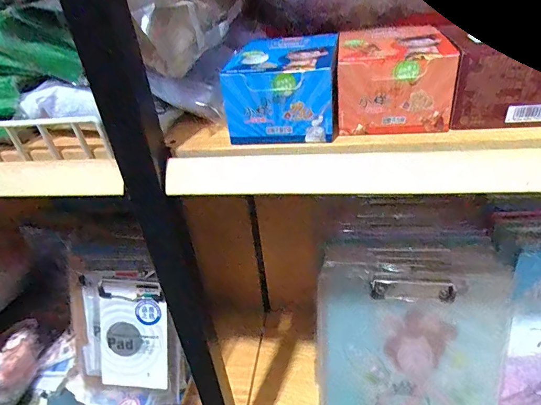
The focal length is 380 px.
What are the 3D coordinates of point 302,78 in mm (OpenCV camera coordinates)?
(22, -85, 261)

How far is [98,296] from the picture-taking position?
0.54 m

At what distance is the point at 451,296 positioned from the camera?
1.459 feet

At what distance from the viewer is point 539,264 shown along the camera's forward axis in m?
0.44

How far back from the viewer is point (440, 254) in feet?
1.61

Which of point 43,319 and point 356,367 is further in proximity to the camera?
point 43,319

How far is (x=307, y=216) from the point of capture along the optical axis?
2.291 ft

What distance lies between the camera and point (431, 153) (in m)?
0.27

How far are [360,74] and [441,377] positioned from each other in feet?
1.37

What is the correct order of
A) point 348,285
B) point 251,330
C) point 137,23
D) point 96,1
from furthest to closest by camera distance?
1. point 251,330
2. point 348,285
3. point 137,23
4. point 96,1

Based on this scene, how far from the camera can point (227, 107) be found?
0.28 metres

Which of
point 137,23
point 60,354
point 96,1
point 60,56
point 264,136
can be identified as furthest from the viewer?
point 60,354

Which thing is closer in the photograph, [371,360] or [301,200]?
[371,360]

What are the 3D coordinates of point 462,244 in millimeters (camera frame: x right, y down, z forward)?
(252, 55, 501)

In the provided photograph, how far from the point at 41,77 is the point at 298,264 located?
0.54 meters

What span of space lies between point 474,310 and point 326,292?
0.588 ft

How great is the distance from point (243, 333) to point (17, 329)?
406mm

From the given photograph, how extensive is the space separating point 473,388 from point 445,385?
0.03m

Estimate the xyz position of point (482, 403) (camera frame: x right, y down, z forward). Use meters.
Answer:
(0.269, 0.257, 0.486)

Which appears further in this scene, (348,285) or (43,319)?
(43,319)

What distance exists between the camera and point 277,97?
0.27 meters

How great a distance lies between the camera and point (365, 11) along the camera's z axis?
0.37 m

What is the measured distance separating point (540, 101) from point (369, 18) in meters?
0.18
